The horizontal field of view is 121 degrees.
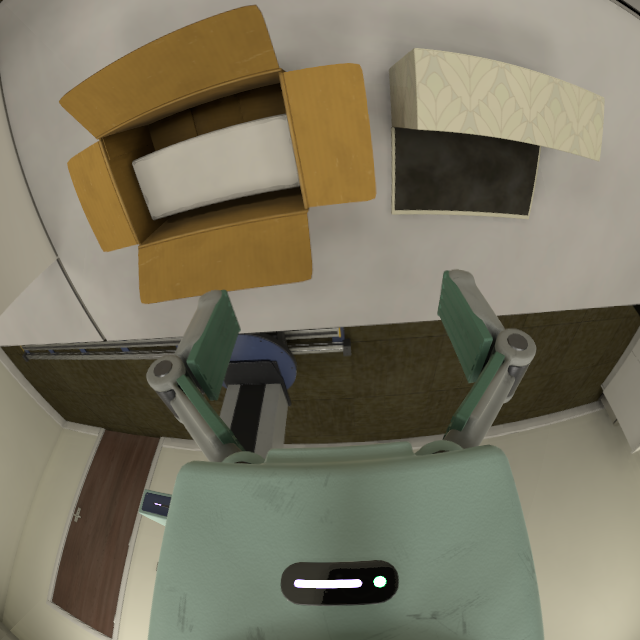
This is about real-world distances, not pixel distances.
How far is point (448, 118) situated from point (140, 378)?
2.23 metres

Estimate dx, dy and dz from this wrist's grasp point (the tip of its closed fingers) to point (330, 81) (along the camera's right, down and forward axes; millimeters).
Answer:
(1, -175, 48)

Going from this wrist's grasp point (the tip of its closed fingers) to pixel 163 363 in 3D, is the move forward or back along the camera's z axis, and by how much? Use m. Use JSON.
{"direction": "back", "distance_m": 0.039}

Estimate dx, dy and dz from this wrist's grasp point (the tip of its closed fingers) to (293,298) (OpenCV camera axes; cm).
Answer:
(-4.7, -2.3, 31.3)

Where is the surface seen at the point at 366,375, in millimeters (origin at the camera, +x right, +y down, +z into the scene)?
(269, 321, 1724)

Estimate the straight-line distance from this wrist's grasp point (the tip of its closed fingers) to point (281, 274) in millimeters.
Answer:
135

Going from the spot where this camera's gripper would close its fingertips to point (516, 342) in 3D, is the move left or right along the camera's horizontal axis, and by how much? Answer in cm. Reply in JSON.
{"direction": "right", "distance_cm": 5.8}

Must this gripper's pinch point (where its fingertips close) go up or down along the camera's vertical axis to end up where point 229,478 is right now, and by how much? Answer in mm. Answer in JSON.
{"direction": "down", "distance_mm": 40}

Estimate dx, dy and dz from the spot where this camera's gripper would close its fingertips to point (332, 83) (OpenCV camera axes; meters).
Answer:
(0.002, -0.173, 0.049)

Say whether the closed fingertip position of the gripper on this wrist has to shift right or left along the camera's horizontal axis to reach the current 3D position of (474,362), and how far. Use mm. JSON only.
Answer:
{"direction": "right", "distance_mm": 49}

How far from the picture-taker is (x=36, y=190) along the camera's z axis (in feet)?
1.02

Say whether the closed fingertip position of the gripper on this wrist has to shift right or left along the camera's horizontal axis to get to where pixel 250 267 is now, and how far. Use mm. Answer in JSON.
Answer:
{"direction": "left", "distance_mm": 69}

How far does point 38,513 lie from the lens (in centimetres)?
166.9

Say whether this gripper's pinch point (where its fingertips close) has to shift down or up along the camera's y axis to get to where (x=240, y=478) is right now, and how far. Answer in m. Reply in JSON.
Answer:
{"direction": "down", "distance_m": 0.040}

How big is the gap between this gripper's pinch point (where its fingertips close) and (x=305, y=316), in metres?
0.34

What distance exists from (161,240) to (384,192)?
0.853ft

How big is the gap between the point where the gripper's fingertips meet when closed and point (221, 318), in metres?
0.05

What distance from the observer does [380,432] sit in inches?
85.49

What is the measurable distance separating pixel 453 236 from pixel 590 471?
9.192 feet

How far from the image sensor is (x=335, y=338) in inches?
59.84
